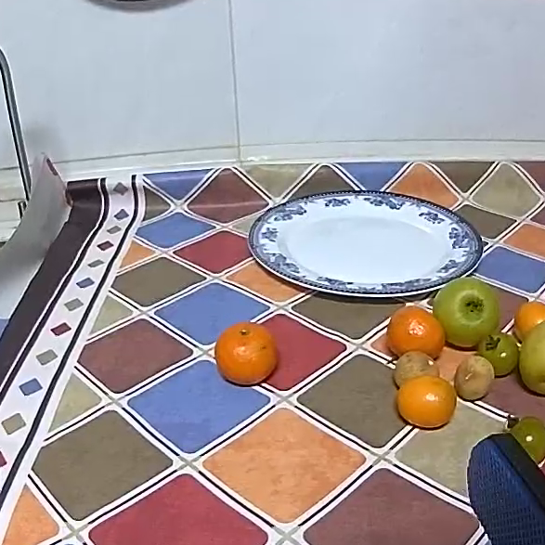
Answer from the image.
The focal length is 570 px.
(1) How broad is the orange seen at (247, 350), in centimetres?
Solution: 4.0cm
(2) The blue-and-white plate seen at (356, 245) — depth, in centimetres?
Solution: 53.9cm
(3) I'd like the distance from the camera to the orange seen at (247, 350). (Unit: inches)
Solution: 14.3in
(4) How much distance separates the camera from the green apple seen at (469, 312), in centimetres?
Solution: 37.1cm
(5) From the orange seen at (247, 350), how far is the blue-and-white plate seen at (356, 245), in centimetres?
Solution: 22.1cm
